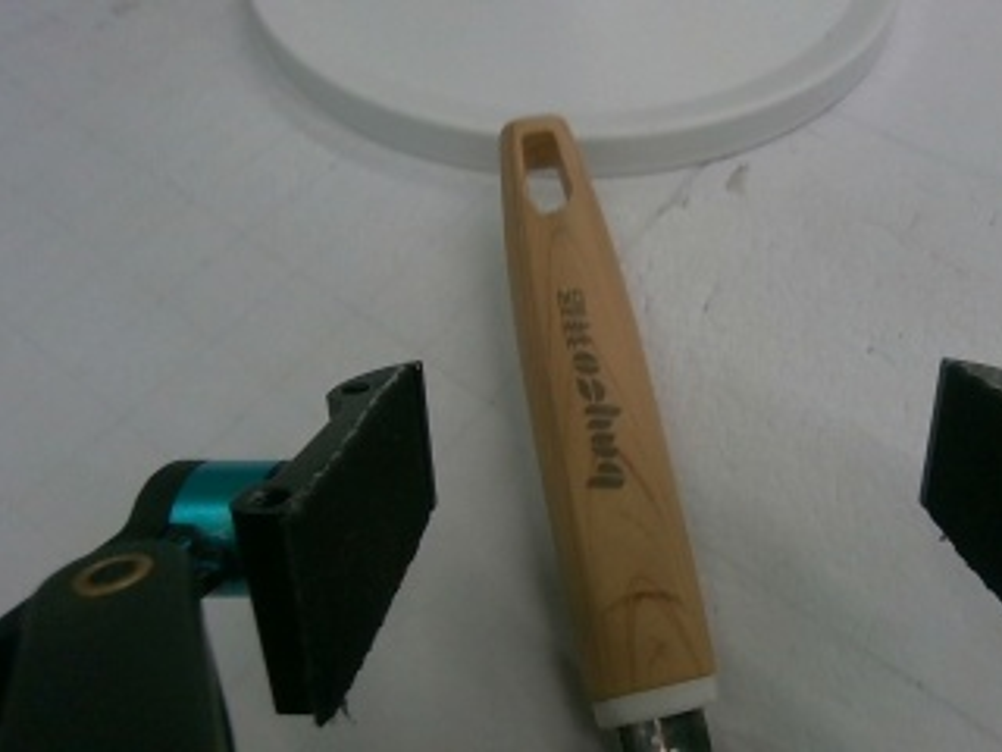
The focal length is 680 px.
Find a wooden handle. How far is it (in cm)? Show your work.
Location: (609, 487)
Edge pixels: (534, 417), (650, 391)
Size in pixels = sqrt((650 - 534)**2 + (417 - 391)**2) = 119 px
True size ~ 2.1 cm
Depth = focal length * true size / size in pixels = 680 * 2.1 / 119 = 12.0 cm
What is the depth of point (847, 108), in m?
0.191
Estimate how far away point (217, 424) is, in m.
0.139
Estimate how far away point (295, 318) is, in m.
0.152
